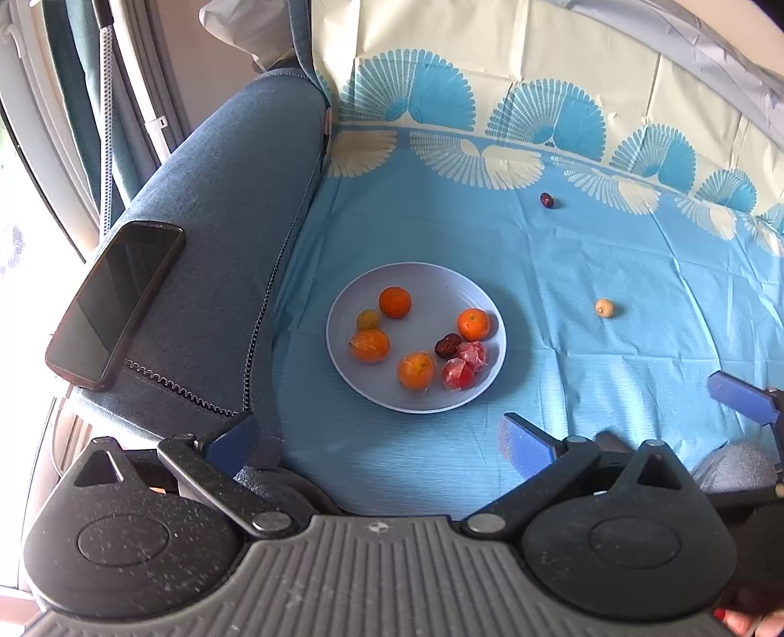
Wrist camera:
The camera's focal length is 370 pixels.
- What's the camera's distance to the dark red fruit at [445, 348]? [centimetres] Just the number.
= 38.7
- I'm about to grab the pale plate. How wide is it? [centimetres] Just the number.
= 19.6
